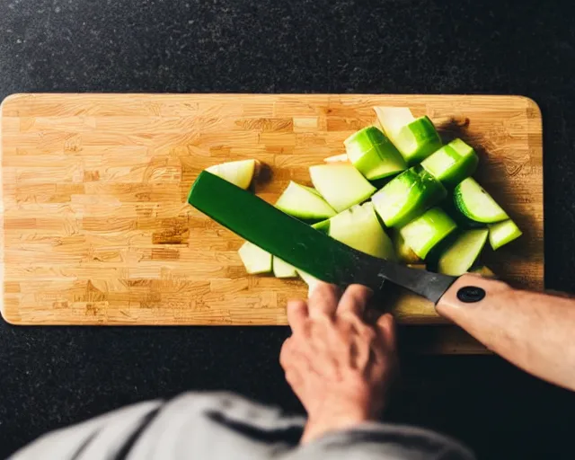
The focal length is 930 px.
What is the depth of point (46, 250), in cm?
65.3
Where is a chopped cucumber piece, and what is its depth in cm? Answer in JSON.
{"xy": [408, 197], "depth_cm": 62.1}
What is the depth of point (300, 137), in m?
0.649
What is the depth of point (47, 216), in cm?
65.2
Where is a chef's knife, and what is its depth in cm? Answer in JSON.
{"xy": [309, 243], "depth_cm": 62.9}
